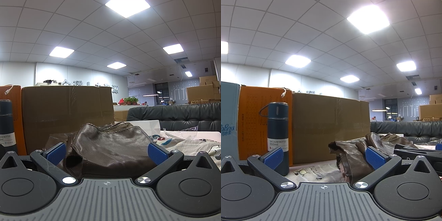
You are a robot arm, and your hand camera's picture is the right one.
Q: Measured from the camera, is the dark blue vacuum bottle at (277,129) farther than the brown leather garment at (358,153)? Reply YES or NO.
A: YES
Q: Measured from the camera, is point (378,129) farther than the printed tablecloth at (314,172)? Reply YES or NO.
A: YES
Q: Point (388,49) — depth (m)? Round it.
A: It's about 2.57 m away.
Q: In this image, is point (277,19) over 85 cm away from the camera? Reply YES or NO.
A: YES
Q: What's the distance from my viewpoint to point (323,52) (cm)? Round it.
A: Around 292 cm.
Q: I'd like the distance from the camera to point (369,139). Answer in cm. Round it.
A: Maybe 32 cm.
